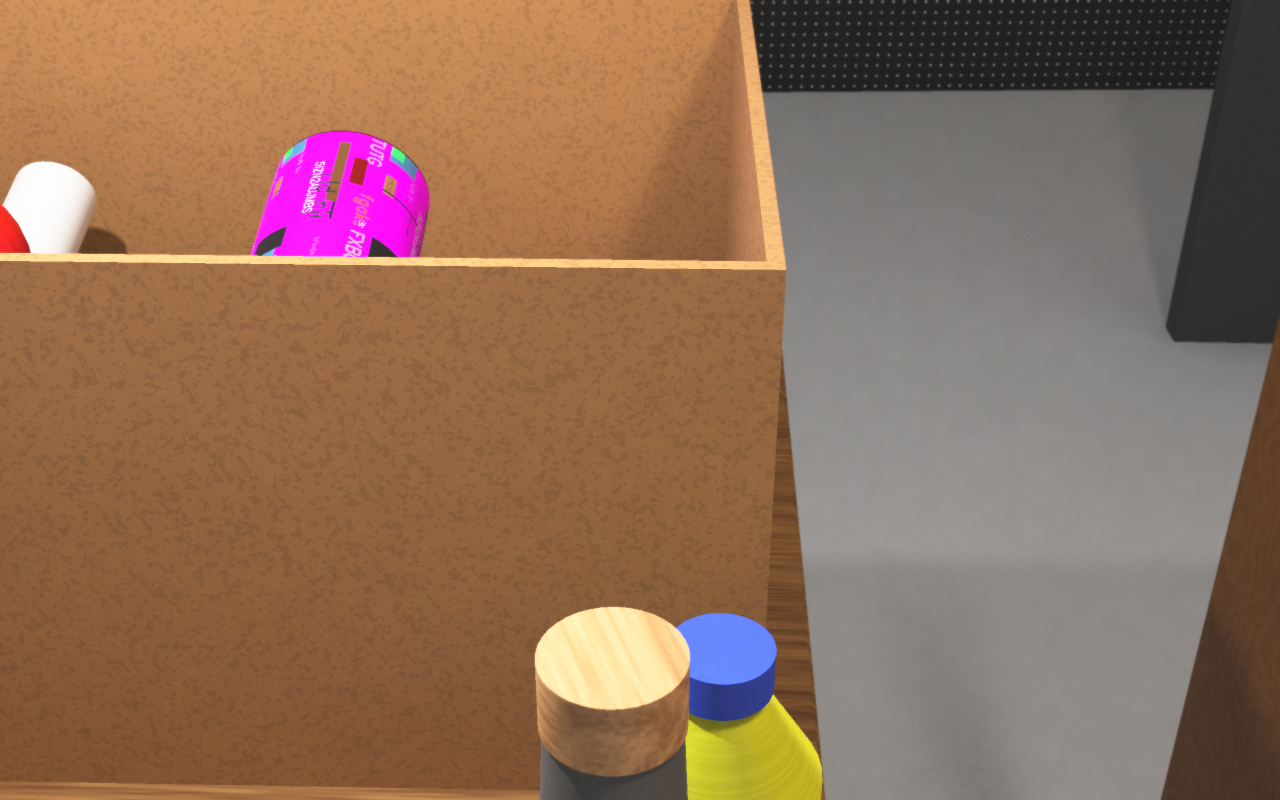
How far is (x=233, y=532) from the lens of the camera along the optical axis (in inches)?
20.49

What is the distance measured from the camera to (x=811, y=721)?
61.2 centimetres

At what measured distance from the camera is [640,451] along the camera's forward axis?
0.500 meters

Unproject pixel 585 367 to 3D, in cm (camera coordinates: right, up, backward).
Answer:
(-1.7, 1.0, -48.4)

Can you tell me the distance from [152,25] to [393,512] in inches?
13.44

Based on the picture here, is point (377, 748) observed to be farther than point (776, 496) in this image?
No

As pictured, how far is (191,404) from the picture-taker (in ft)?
1.622

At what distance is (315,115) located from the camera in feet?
2.471

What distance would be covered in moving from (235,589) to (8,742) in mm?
121

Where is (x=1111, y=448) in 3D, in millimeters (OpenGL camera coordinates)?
(681, -70, -2212)

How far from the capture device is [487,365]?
1.590ft

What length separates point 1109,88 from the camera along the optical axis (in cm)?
350.7

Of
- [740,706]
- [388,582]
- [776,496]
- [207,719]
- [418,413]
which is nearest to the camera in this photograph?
[740,706]

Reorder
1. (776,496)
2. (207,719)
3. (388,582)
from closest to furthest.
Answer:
1. (388,582)
2. (207,719)
3. (776,496)

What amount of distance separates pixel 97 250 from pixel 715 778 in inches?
20.24

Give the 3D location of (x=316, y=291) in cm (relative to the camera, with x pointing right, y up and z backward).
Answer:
(-10.0, 3.3, -47.2)

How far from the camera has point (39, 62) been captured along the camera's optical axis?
0.742 meters

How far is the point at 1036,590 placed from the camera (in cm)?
192.9

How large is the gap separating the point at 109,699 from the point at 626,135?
36.1 cm

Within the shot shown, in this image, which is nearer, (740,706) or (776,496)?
(740,706)

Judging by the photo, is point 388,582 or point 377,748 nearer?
point 388,582

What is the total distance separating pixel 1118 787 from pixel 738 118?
1.200 metres

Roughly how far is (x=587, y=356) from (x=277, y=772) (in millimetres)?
218
